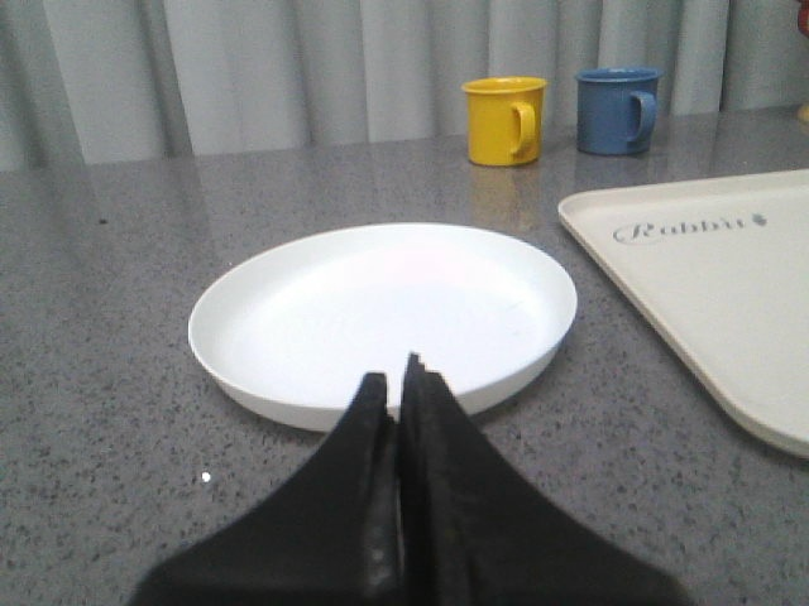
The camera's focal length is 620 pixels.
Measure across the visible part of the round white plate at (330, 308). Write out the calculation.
Actual size: about 17.1 cm
Edges: (191, 345), (575, 302)
Apparent size = sqrt((575 - 191)^2 + (345 - 302)^2) = 386 px
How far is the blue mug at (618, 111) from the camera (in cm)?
57.2
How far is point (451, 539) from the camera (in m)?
0.068
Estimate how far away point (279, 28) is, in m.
0.649
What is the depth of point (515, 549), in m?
0.063
